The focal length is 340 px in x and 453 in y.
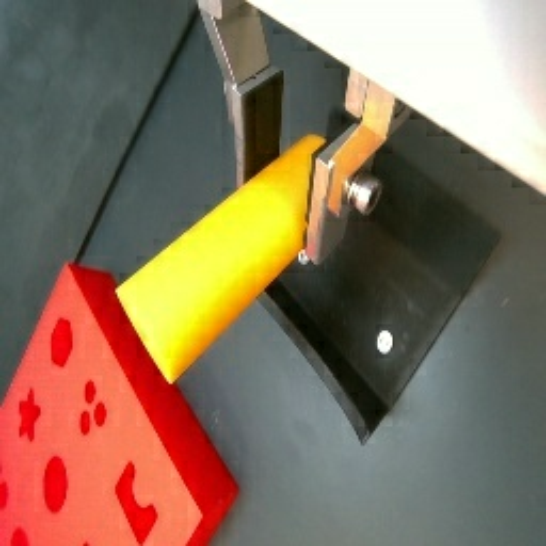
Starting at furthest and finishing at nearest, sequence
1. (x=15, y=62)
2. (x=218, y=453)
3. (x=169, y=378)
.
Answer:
(x=15, y=62)
(x=218, y=453)
(x=169, y=378)

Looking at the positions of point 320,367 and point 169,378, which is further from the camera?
point 320,367

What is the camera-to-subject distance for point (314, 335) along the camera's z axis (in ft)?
0.72

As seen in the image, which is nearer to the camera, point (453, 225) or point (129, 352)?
point (453, 225)

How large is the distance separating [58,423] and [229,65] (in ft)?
0.98

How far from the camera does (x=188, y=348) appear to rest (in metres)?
0.12

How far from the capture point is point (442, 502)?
0.678 ft

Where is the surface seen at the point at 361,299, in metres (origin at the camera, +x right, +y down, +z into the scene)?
(0.067, 0.013, 0.236)

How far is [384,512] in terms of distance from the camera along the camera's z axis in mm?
221

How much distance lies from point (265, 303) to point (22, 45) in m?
0.32

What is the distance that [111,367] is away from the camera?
0.924ft

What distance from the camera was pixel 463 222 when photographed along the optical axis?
0.646 feet

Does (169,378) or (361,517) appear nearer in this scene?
(169,378)

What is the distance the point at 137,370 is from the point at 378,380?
199 millimetres

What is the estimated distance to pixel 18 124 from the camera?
13.43 inches

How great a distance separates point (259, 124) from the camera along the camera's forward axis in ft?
0.49

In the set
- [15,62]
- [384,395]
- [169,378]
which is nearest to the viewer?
[169,378]

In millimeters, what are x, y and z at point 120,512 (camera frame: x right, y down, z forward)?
(-115, 140, 260)

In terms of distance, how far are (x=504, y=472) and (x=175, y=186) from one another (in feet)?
1.03

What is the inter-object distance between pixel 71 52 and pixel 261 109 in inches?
11.45

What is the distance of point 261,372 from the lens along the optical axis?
0.897ft

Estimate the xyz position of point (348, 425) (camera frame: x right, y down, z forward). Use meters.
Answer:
(0.059, 0.080, 0.237)

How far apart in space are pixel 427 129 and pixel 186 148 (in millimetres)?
221
